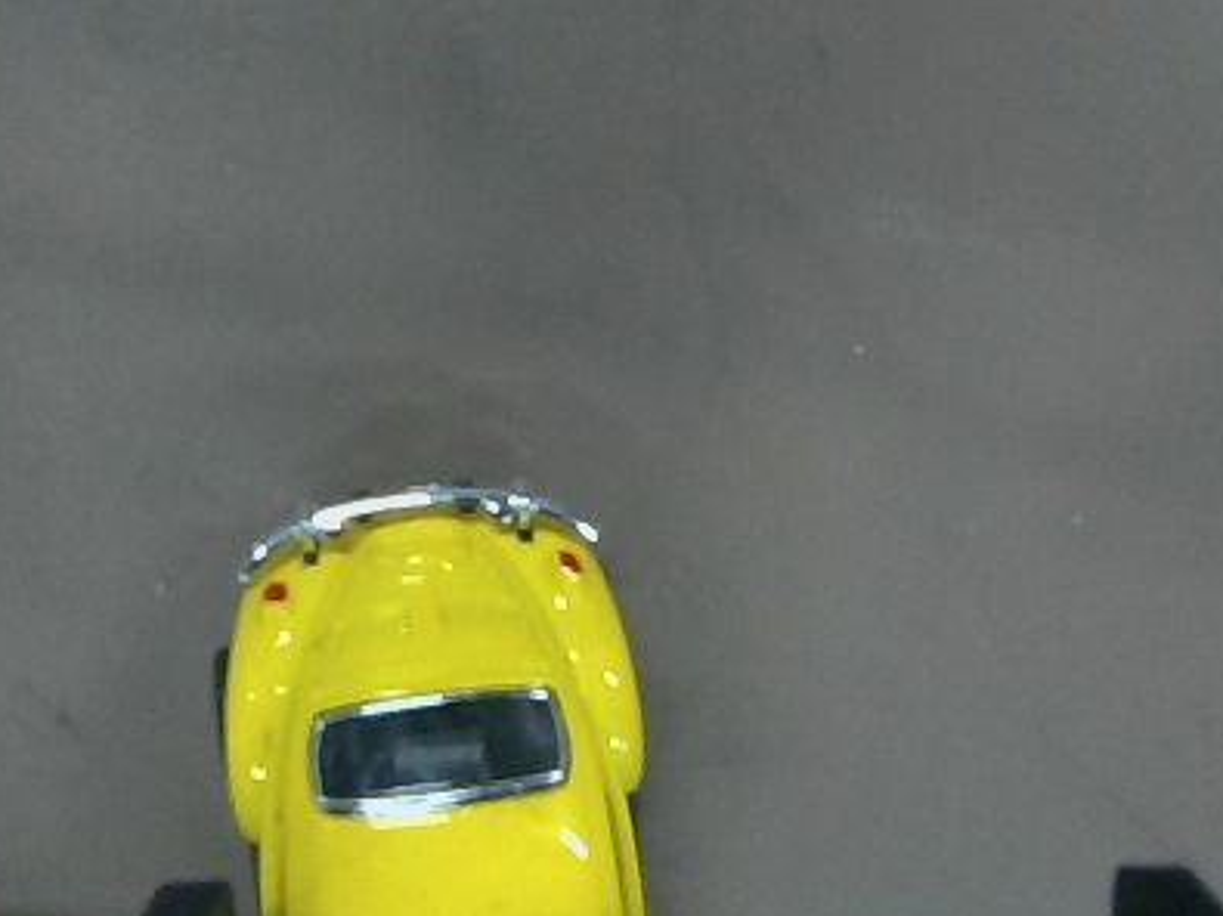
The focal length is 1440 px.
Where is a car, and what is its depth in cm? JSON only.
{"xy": [431, 694], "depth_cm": 14.8}
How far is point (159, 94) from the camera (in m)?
0.169
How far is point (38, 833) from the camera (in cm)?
17.5
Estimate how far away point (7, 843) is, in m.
0.175
